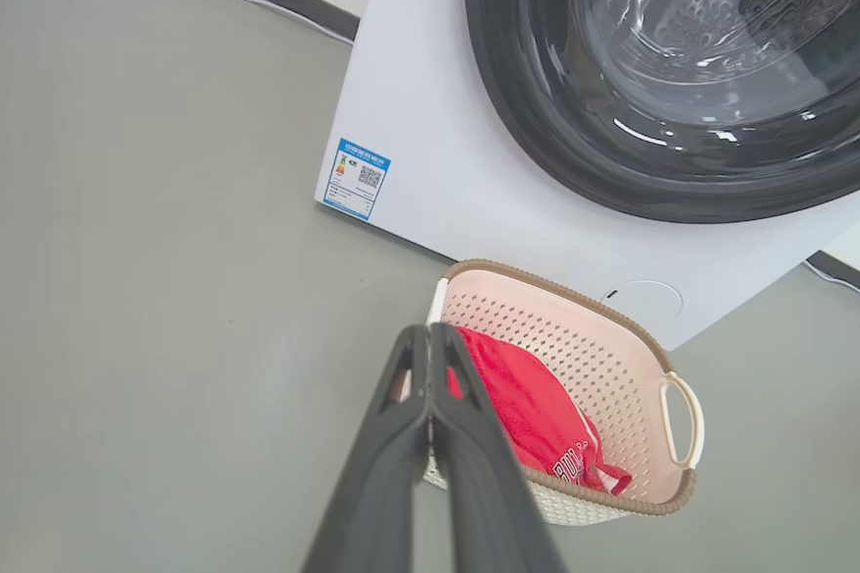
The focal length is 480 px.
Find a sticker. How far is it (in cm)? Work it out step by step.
Location: (357, 174)
Endpoints: (331, 170), (378, 189)
Span in pixels = √((378 − 331)² + (189 − 170)²) = 51 px
Actual span ≈ 6.9 cm
Depth = focal length × actual span / span in pixels = 480 × 6.9 / 51 = 64.9 cm
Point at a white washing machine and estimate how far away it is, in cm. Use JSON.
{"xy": [646, 97], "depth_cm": 50.8}
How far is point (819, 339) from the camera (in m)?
1.088
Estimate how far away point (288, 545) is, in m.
0.442
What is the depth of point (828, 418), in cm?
91.1
